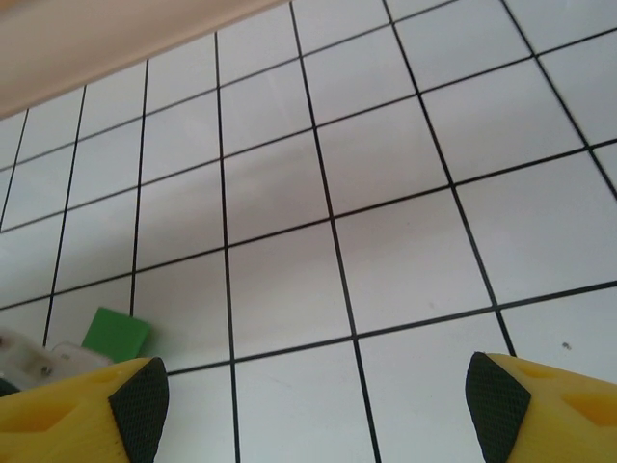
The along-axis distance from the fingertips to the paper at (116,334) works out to 0.185 m.
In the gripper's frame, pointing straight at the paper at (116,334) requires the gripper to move down.
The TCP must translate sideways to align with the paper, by 0.168 m left.
